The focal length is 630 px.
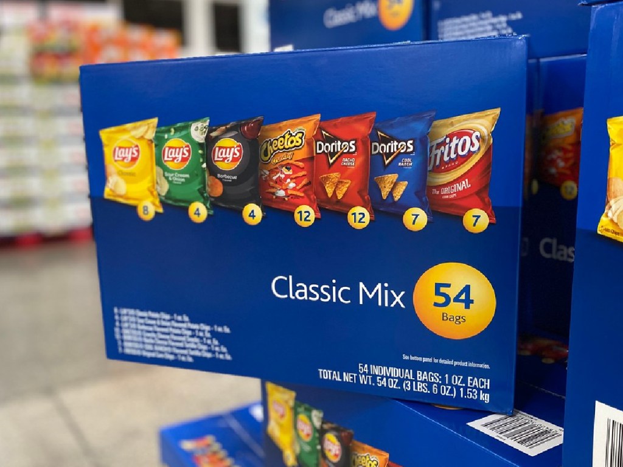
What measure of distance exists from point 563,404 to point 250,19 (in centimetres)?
671

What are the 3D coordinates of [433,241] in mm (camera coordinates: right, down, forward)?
(121, 8, 630)

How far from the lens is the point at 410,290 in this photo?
0.65 meters

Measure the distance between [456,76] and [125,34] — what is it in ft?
14.8

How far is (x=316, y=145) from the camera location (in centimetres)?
65

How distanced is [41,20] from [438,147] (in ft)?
15.3

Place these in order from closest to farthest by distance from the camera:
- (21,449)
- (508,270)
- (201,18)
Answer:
(508,270) → (21,449) → (201,18)

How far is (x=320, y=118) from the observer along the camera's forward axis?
2.11 ft

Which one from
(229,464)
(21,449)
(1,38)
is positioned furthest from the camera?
(1,38)

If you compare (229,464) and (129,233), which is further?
(229,464)

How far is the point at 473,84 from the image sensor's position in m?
0.59

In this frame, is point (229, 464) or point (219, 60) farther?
point (229, 464)

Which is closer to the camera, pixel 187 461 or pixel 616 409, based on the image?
pixel 616 409

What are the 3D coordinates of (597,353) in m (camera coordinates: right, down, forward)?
(0.23, 0.10, 0.50)

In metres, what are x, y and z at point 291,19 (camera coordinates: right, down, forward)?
(-0.03, -0.34, 1.01)

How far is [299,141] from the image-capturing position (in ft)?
2.15

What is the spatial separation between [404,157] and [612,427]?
30cm

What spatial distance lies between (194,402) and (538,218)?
1.09 metres

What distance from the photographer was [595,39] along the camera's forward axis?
1.57 feet

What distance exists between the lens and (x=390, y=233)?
2.11ft

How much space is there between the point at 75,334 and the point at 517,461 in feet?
6.83

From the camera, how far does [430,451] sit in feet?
2.17

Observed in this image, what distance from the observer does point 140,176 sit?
0.73m
